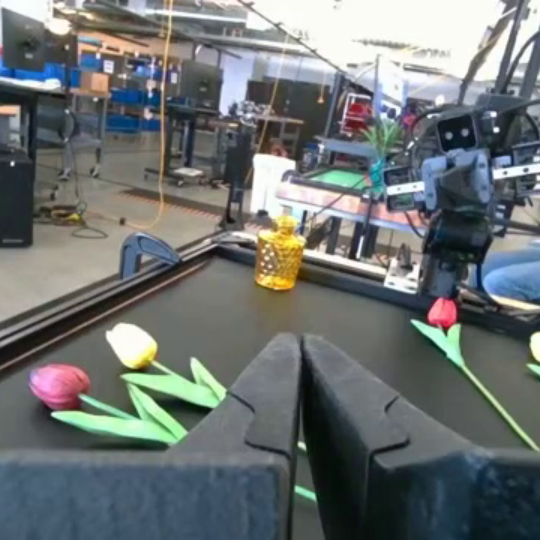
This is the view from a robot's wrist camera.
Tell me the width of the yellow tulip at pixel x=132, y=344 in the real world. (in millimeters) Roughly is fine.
About 32 mm.

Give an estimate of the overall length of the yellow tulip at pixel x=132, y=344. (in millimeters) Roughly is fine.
About 49 mm.

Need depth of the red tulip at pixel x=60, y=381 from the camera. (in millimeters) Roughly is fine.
About 364 mm.

